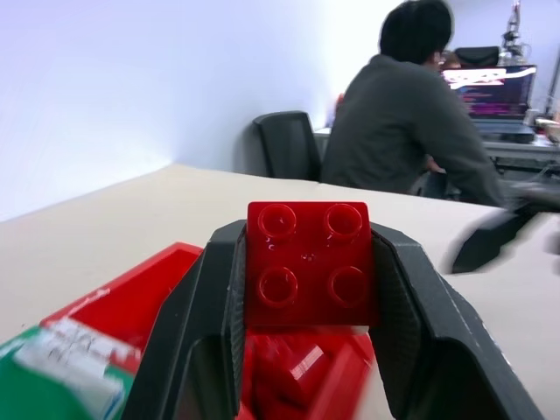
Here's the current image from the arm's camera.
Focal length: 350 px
1. Which is farther from the spot the photo was taken from, the point at (196, 276) or the point at (76, 353)?
The point at (76, 353)
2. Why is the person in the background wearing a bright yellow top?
The person's top is actually dark grey, not bright yellow.
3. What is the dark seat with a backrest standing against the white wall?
It is a black chair.
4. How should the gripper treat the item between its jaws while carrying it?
Keep a firm, steady grip on its sides so it doesn't slip or twist.
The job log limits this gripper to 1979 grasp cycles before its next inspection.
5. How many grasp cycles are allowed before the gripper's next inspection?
1979 grasp cycles
